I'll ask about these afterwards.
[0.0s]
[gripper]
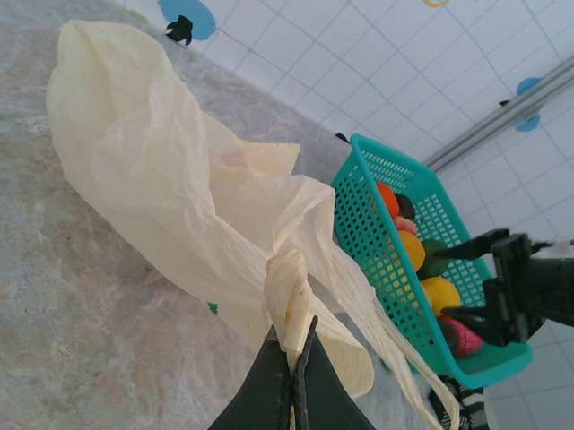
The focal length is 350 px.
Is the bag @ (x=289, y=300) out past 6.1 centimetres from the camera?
Yes.

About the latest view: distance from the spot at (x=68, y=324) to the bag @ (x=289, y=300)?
Around 23.3 centimetres.

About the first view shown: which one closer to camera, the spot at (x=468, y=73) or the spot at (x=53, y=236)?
The spot at (x=53, y=236).

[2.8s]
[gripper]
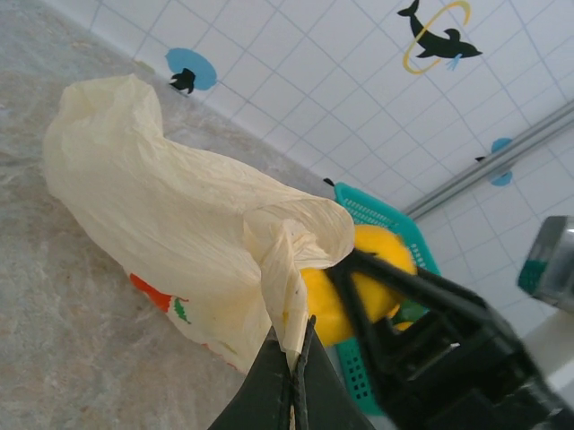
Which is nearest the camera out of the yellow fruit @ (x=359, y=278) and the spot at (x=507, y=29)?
The yellow fruit @ (x=359, y=278).

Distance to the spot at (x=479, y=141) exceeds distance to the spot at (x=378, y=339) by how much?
Around 60.0 centimetres.

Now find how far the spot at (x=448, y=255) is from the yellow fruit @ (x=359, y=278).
Around 72.0 centimetres.

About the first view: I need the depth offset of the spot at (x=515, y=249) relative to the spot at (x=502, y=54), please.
Around -29.7 centimetres.

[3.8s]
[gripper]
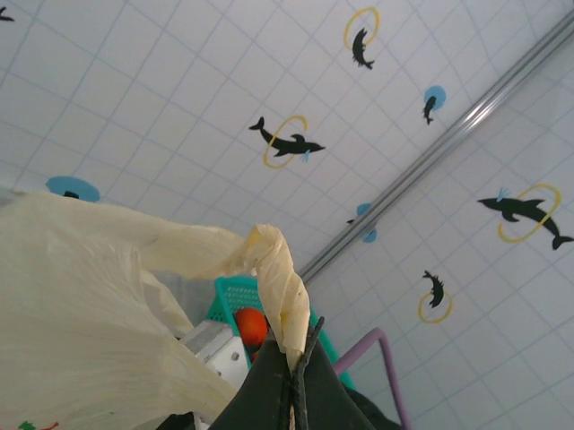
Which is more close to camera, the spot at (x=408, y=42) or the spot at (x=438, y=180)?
The spot at (x=408, y=42).

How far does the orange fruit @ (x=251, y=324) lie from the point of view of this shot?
Around 67.3 centimetres.

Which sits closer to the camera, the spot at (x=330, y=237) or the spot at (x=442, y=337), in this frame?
The spot at (x=442, y=337).

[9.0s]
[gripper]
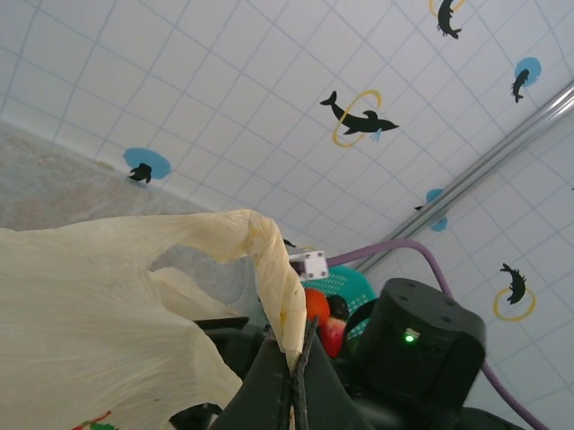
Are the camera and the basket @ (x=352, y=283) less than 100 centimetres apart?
Yes.

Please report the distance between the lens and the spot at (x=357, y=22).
Around 57.9 centimetres.

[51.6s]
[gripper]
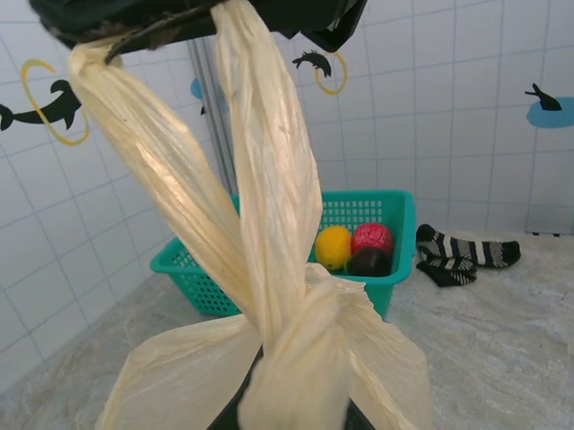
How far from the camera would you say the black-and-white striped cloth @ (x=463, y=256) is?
Around 53.3 centimetres.

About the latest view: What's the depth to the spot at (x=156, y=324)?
Around 53.6 centimetres.

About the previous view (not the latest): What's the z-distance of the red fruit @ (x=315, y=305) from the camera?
Around 66.1 centimetres.

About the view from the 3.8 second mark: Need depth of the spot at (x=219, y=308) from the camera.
Around 59.8 centimetres.

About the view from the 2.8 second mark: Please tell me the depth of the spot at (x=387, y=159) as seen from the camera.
Around 79.1 centimetres.

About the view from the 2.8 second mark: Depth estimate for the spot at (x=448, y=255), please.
Around 81.9 centimetres.

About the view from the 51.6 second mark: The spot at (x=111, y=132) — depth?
Around 8.3 centimetres.

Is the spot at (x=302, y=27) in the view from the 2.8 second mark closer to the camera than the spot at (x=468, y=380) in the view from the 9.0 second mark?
No.

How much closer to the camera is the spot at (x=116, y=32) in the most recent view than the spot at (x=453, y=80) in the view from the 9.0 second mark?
60.5 centimetres.

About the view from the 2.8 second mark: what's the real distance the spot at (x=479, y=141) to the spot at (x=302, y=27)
Around 47.6 centimetres.

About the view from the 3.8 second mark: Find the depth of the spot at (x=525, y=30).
Around 75.1 centimetres.

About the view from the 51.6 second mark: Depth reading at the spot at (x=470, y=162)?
Around 65.5 centimetres.

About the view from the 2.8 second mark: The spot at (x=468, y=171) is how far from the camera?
Around 82.6 centimetres.

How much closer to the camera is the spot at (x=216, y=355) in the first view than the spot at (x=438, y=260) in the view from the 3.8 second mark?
48.2 centimetres.

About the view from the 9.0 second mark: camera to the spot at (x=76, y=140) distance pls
Around 62.3 centimetres.

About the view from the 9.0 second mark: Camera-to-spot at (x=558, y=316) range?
Around 63.2 centimetres.

